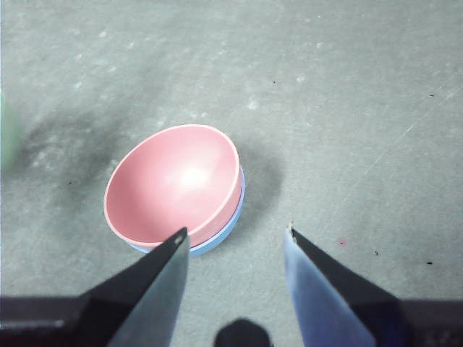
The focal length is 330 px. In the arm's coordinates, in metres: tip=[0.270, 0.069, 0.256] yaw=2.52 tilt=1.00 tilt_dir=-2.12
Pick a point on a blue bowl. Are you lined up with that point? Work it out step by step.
Blue bowl: pixel (224, 231)
Going straight down, the gripper lands at: (259, 336)
Gap right in the picture ≈ -0.029 m
Gap up in the picture ≈ 0.084 m
Picture right, in the arm's axes = (cos(yaw), sin(yaw)) = (cos(2.52), sin(2.52)) = (-0.813, 0.582)
Picture up, in the arm's axes = (-sin(yaw), cos(yaw)) = (-0.582, -0.813)
Move = gap right × picture right + gap up × picture up = -0.029 × (-0.813, 0.582) + 0.084 × (-0.582, -0.813) = (-0.025, -0.085) m
Goal = tip + move = (0.270, 0.069) + (-0.025, -0.085) = (0.245, -0.016) m
Distance to move = √((-0.025)² + (-0.085)²) = 0.089 m
Lined up (within 0.02 m)? 0.089 ≥ 0.02, so no
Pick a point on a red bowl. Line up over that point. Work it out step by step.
Red bowl: pixel (173, 184)
Going straight down, the gripper lands at: (259, 336)
Gap right in the picture ≈ -0.101 m
Gap up in the picture ≈ 0.171 m
Picture right, in the arm's axes = (cos(yaw), sin(yaw)) = (cos(2.52), sin(2.52)) = (-0.813, 0.582)
Picture up, in the arm's axes = (-sin(yaw), cos(yaw)) = (-0.582, -0.813)
Move = gap right × picture right + gap up × picture up = -0.101 × (-0.813, 0.582) + 0.171 × (-0.582, -0.813) = (-0.017, -0.198) m
Goal = tip + move = (0.270, 0.069) + (-0.017, -0.198) = (0.253, -0.129) m
Distance to move = √((-0.017)² + (-0.198)²) = 0.199 m
Lined up before moving (within 0.02 m)? 0.199 ≥ 0.02, so no
